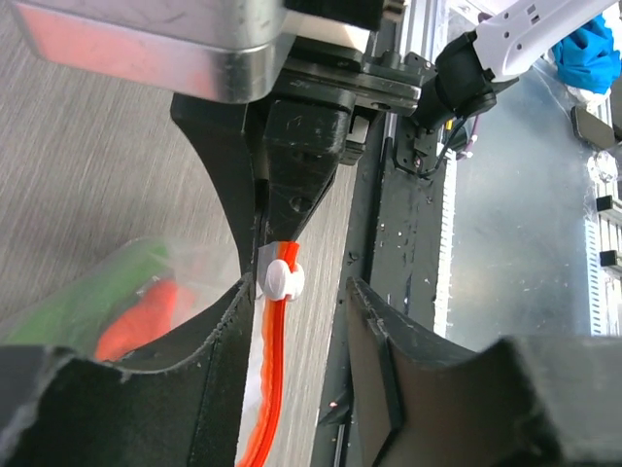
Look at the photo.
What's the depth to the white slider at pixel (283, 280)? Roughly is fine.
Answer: Estimated at 0.14 m.
